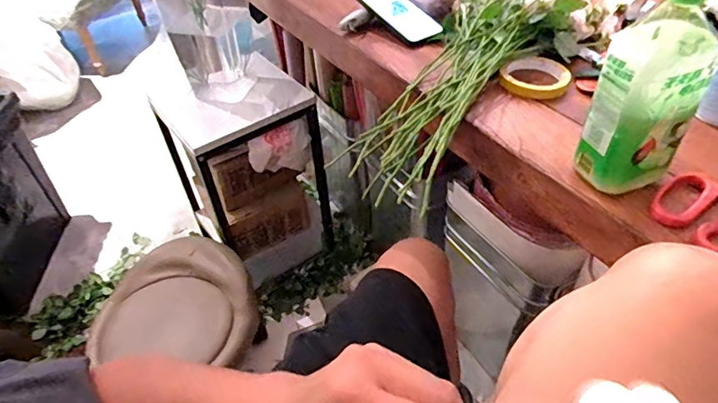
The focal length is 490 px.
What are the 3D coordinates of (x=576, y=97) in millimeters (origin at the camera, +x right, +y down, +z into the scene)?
(303, -145, 687)

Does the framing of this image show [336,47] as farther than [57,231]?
No

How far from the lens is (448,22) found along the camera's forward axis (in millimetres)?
832

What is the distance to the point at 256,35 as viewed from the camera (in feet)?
7.085

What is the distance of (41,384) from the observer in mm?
383

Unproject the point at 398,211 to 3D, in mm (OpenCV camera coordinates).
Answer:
(112, 27, 1401)

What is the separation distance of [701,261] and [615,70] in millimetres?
194

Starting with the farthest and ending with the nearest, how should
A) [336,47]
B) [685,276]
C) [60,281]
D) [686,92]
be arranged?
[60,281]
[336,47]
[686,92]
[685,276]

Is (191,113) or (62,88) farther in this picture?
(62,88)

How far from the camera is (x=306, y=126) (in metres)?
1.148

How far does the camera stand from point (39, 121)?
2158 mm

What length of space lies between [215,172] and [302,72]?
0.411 meters

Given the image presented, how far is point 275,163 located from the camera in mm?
1158

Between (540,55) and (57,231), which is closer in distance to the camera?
(540,55)

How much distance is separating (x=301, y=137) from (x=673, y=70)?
82.7 cm

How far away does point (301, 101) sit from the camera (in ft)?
3.730

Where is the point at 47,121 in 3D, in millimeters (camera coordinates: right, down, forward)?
(-1374, -355, 2180)

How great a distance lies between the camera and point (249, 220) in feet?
4.082

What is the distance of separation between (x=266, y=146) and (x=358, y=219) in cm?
47.7

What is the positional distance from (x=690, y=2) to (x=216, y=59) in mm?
956

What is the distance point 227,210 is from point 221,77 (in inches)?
12.76

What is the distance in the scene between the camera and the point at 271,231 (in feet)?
4.292

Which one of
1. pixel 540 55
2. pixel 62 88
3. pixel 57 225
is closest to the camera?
pixel 540 55
